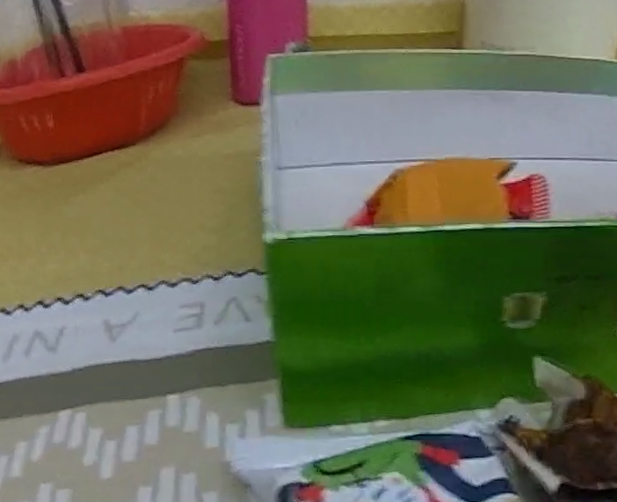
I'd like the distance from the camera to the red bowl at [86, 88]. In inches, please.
The camera is 15.6 inches from the red bowl at [86, 88].
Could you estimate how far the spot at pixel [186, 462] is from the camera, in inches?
It's roughly 7.7 inches from the lens.
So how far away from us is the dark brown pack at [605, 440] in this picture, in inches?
Roughly 6.1 inches from the viewpoint.
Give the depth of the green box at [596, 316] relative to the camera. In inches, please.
Around 7.4 inches.
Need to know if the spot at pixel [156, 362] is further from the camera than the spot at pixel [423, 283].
Yes
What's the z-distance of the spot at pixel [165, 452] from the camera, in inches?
That's 7.9 inches.
